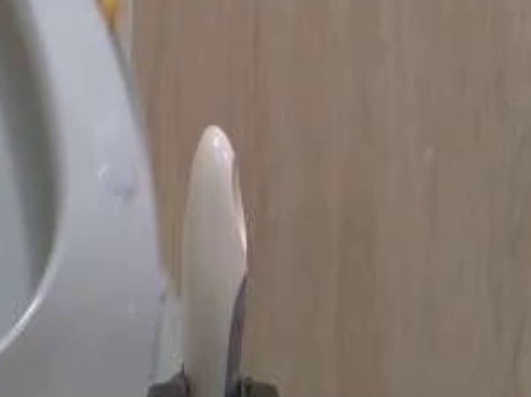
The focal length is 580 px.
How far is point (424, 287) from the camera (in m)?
0.587
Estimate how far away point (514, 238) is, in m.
0.537
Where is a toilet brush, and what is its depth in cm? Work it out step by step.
Location: (211, 211)
Endpoints: (183, 295), (245, 295)
Apparent span = 245 − 183 = 62 px
Physical span ≈ 2.3 cm
Distance from the camera = focal length × physical span / apparent span = 580 × 2.3 / 62 = 21.5 cm
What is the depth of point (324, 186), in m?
0.682
